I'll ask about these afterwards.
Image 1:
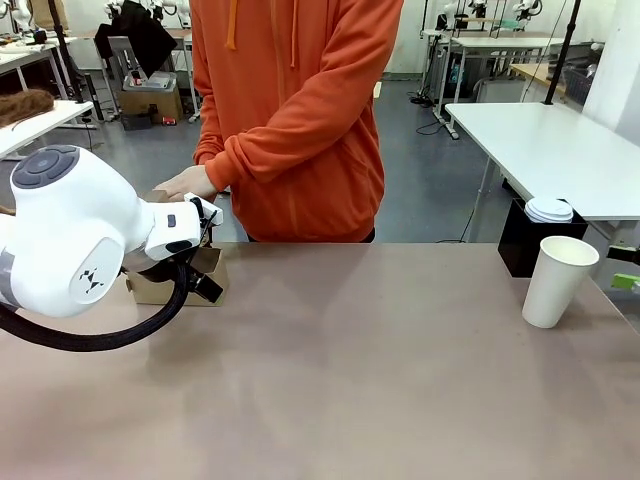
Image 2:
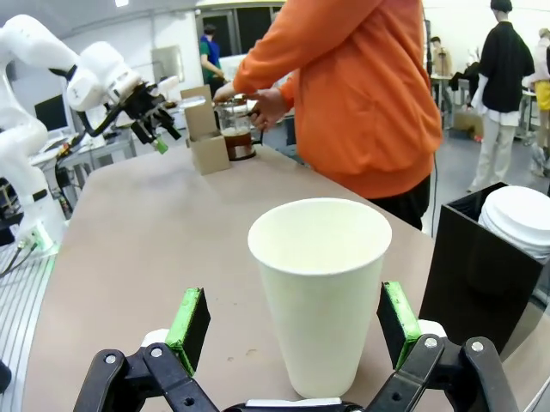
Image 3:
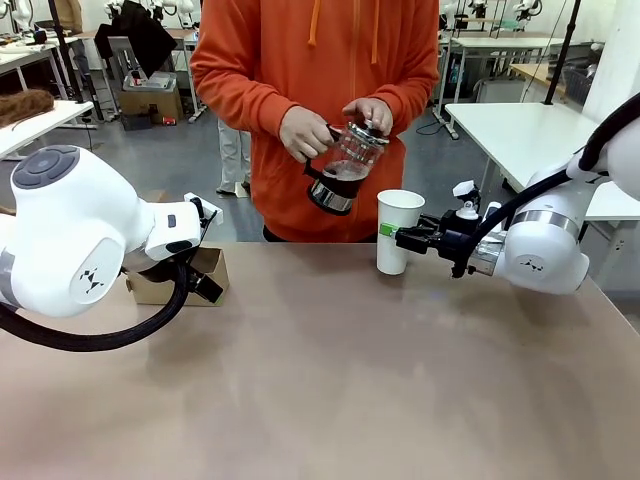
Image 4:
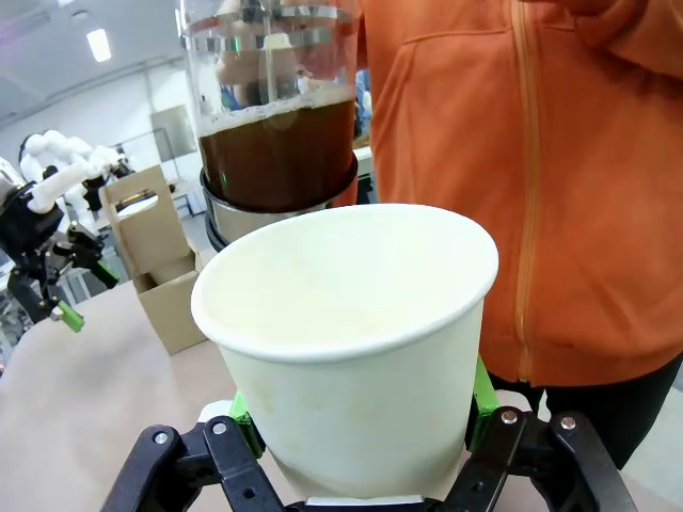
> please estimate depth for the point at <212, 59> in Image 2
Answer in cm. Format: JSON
{"result_cm": 414.3}
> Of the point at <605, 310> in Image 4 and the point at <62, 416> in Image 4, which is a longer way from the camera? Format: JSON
{"result": "point at <62, 416> in Image 4"}
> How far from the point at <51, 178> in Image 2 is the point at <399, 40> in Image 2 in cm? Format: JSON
{"result_cm": 265.4}
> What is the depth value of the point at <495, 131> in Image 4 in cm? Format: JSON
{"result_cm": 23.6}
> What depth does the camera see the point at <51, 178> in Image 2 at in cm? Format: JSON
{"result_cm": 213.2}
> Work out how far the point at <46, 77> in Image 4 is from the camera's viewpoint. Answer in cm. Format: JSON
{"result_cm": 340.4}
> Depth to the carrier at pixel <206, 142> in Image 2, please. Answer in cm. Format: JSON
{"result_cm": 77.6}
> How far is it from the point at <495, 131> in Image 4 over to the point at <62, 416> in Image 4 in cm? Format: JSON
{"result_cm": 54.2}
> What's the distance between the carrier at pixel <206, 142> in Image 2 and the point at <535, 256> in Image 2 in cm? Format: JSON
{"result_cm": 73.5}
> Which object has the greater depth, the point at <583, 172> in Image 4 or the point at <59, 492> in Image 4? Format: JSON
{"result": "point at <59, 492> in Image 4"}
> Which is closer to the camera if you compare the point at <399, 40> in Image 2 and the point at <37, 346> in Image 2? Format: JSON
{"result": "point at <37, 346> in Image 2"}
